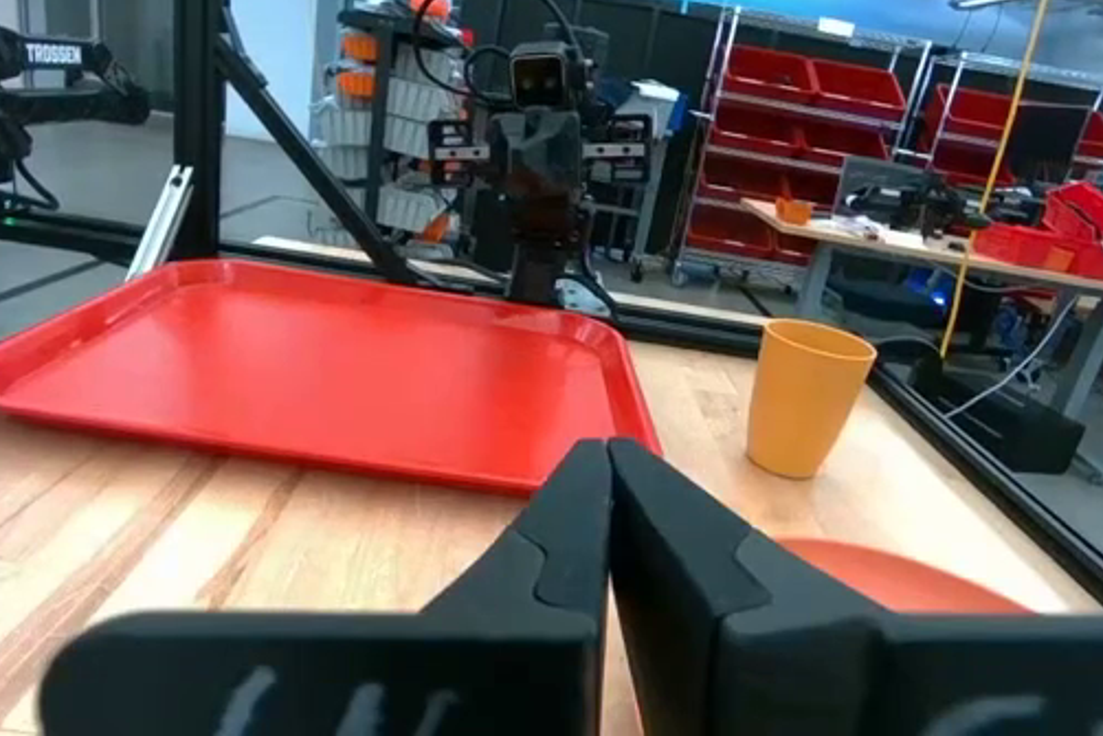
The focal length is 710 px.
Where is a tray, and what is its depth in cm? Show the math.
Position in the image: (350, 374)
Edge pixels: (41, 325), (651, 422)
Size in pixels = sqrt((651 - 41)**2 + (422 - 325)**2) = 618 px
Actual size ~ 43.3 cm
Distance from the camera = focal length * actual size / size in pixels = 710 * 43.3 / 618 = 49.7 cm
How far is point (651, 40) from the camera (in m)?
3.753
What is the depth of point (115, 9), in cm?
471.2
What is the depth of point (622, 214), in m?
3.661
